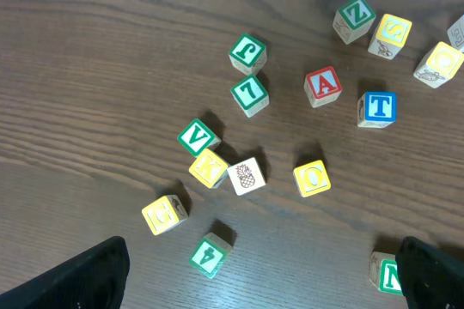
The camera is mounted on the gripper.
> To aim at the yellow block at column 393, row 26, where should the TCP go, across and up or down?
right by 13.9 cm and up by 6.6 cm
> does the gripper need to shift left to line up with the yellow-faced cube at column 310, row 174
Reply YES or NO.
NO
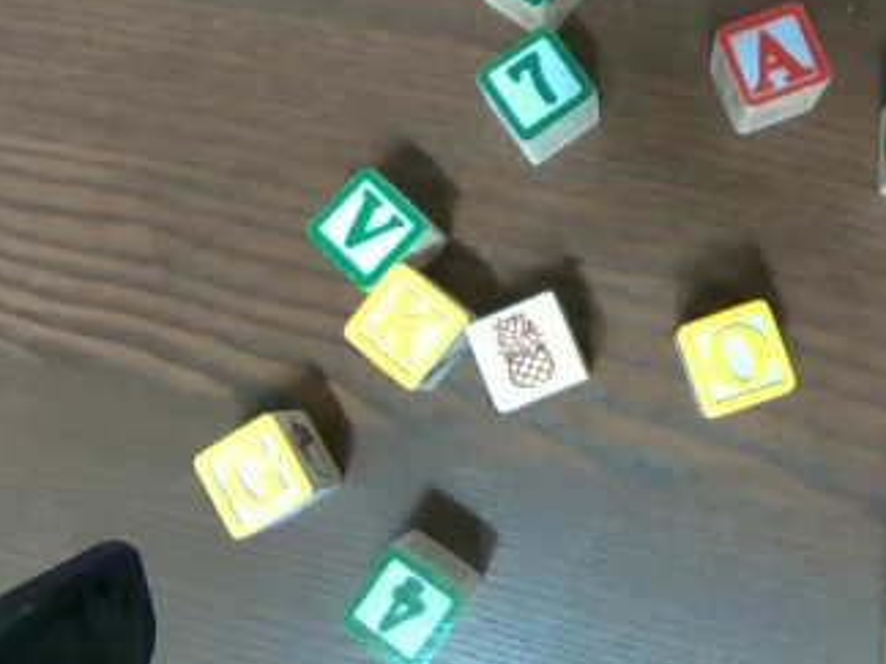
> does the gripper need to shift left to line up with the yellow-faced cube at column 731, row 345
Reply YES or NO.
NO
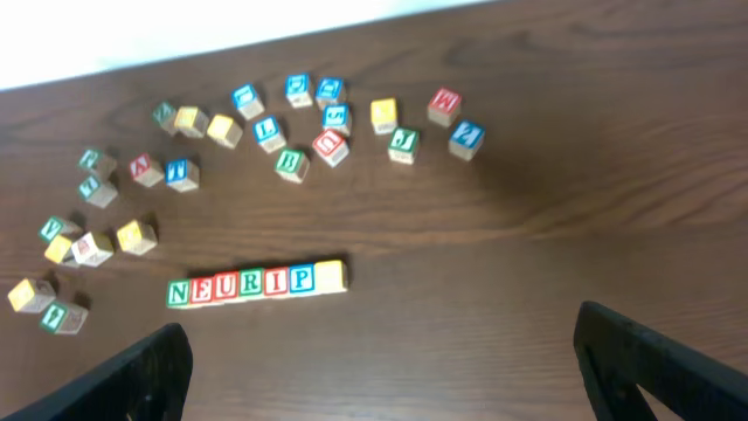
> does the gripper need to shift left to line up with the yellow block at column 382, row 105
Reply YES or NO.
NO
